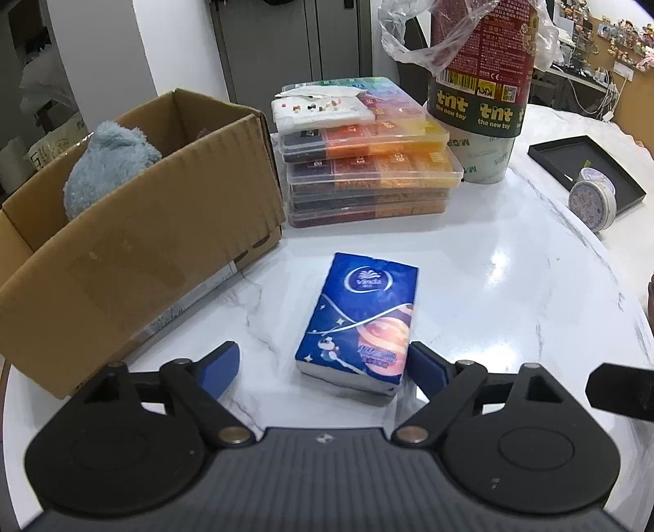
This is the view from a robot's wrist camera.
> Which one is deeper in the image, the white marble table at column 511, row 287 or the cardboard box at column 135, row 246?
The white marble table.
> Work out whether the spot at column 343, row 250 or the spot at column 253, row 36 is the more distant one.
The spot at column 253, row 36.
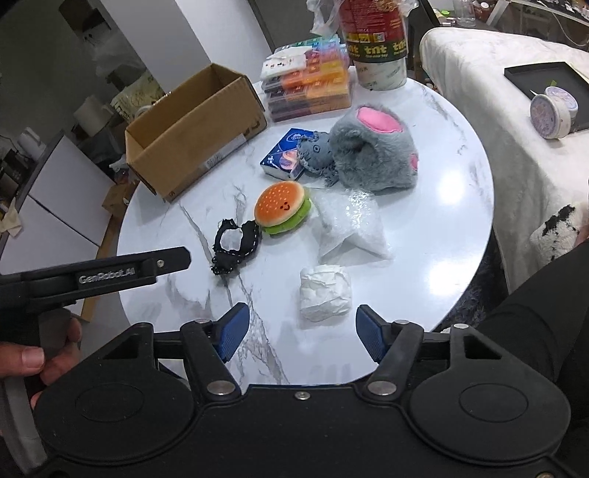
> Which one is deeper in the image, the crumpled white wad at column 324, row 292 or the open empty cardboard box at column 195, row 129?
The open empty cardboard box.
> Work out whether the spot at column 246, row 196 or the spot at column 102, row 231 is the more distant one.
The spot at column 102, row 231.
